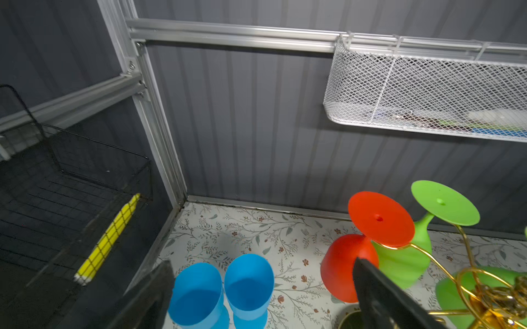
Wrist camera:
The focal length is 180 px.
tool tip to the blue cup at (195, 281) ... 11.6 inches
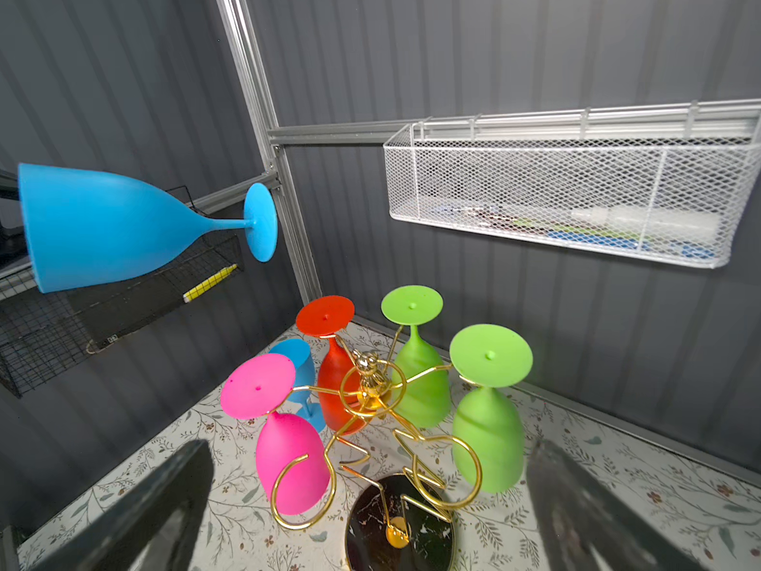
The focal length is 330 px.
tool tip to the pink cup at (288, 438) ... 12.1 inches
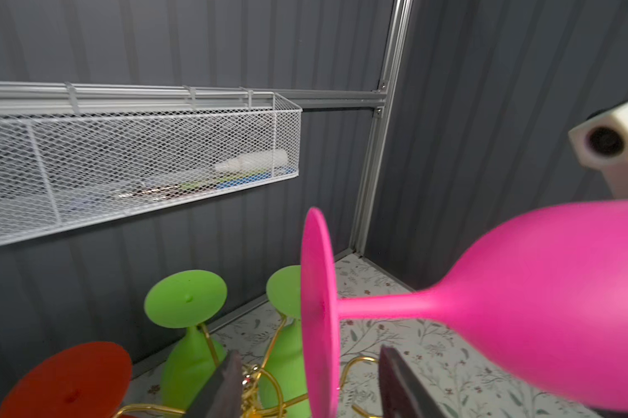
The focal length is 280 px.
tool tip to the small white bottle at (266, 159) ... 15.7 inches
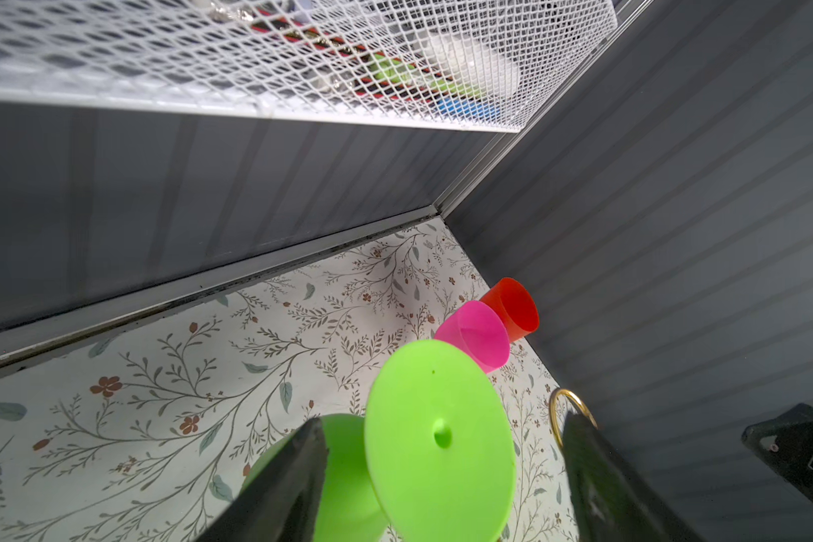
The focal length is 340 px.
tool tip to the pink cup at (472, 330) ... 14.5 inches
